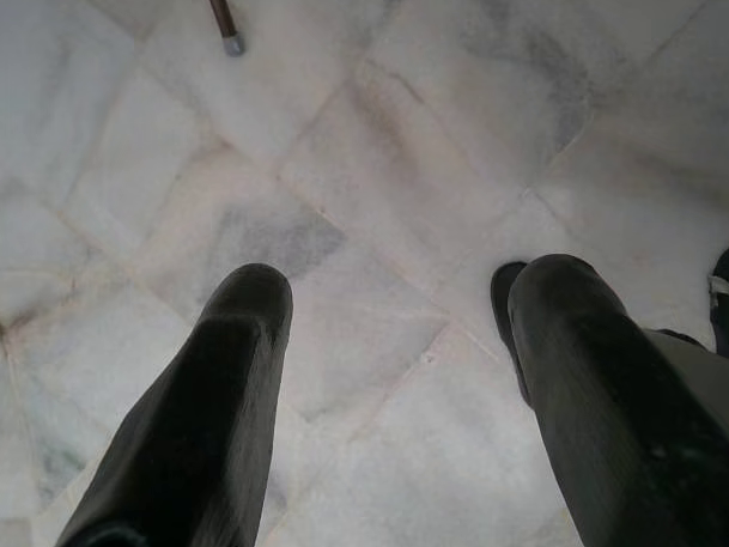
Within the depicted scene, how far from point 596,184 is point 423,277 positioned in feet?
0.750

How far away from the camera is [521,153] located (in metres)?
0.577

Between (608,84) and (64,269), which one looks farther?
(64,269)

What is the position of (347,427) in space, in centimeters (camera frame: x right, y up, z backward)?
(-2.2, -20.0, -63.4)

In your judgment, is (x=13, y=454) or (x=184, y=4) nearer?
(x=184, y=4)

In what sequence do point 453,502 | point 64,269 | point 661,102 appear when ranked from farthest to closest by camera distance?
point 64,269
point 453,502
point 661,102

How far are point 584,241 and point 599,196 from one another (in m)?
0.054

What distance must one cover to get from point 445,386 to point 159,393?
0.573 metres

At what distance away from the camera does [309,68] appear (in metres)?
0.617

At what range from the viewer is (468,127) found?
0.587 metres

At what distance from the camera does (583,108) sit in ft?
1.850

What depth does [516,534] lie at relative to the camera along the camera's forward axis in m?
0.606

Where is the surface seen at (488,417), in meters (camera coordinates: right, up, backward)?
(0.153, -0.177, -0.601)

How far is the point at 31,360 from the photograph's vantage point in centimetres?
71.8

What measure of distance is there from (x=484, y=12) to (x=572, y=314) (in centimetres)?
60.4

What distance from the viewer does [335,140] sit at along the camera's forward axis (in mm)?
615

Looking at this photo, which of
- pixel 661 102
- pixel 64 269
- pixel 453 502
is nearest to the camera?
pixel 661 102

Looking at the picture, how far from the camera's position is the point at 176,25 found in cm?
64.5

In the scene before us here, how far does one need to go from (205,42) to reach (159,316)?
0.372m

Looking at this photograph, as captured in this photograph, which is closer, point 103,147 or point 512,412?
point 512,412

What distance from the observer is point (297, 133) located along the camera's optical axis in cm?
62.2

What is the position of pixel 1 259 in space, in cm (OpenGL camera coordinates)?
(-53.2, 2.1, -71.5)

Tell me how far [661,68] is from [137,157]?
0.662 meters
